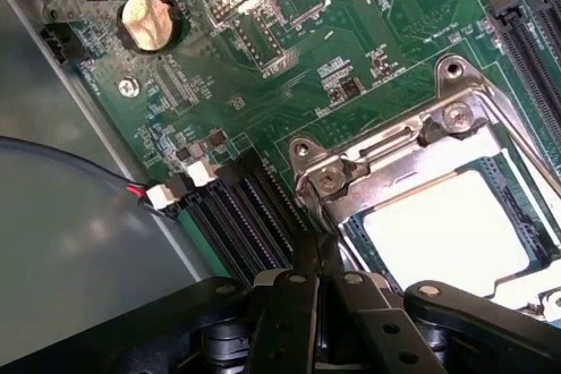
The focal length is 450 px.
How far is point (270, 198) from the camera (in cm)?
16.5
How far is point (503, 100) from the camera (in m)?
0.134
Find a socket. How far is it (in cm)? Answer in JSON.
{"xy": [435, 118], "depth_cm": 13.8}
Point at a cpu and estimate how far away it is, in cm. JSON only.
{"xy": [445, 230], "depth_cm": 14.5}
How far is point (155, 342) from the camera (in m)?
0.087
